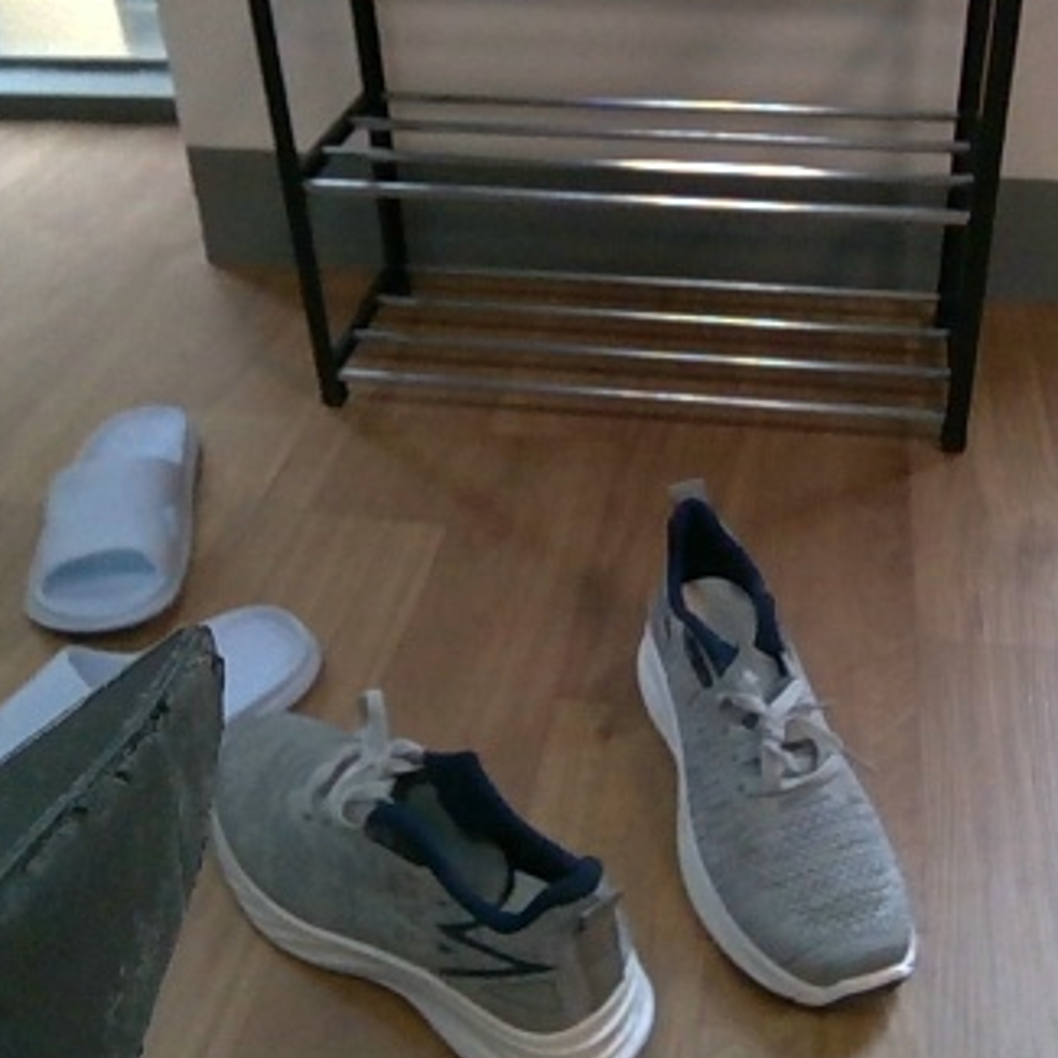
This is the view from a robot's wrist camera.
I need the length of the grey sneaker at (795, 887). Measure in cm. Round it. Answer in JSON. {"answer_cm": 23}
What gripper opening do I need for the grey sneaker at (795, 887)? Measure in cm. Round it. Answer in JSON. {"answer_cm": 9}
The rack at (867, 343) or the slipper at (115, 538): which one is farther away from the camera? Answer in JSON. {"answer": "rack"}
